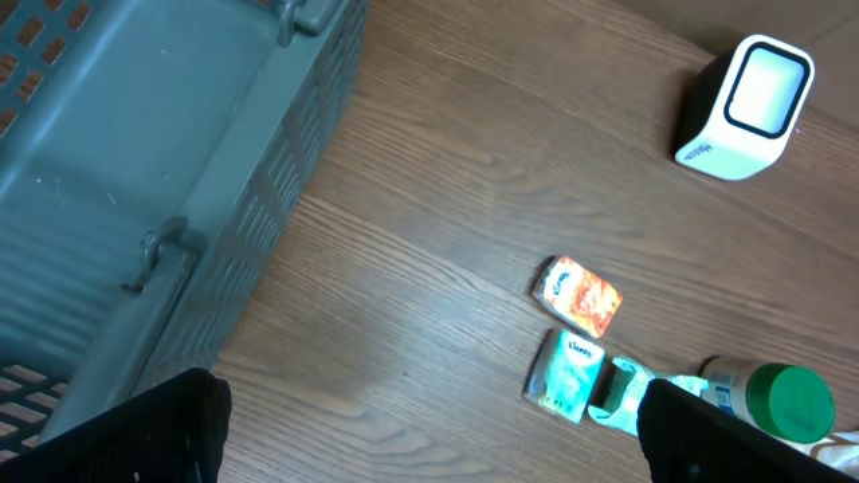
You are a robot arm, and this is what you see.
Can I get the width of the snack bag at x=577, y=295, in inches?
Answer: Probably around 2.1 inches.
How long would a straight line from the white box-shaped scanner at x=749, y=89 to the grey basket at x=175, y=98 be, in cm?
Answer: 55.7 centimetres or so.
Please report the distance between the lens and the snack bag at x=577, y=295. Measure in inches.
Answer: The snack bag at x=577, y=295 sits about 16.6 inches away.
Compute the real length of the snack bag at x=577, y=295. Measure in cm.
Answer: 7.7 centimetres, roughly.
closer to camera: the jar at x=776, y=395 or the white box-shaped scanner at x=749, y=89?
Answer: Pretty sure it's the jar.
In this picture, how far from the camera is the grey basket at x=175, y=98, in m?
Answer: I'd estimate 0.396 metres.
